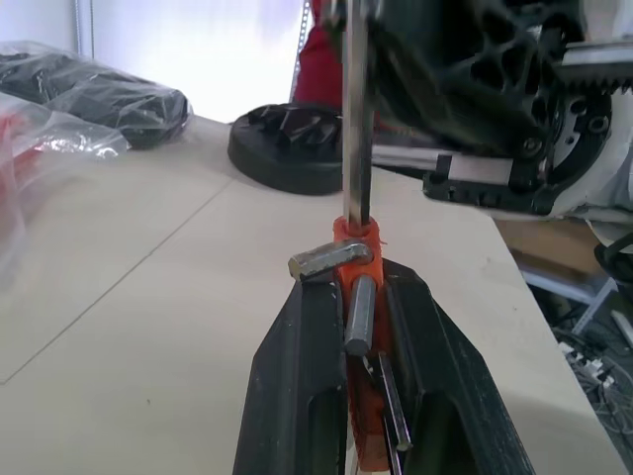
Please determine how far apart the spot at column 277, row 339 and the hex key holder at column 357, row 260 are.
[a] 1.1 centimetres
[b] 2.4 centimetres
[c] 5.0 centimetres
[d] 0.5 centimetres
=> [b]
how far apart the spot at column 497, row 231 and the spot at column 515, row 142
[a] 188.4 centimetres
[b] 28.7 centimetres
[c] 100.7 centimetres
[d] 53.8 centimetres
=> [d]
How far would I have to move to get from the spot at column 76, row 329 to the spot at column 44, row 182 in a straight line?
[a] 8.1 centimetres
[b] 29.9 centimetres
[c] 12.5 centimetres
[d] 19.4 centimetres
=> [d]
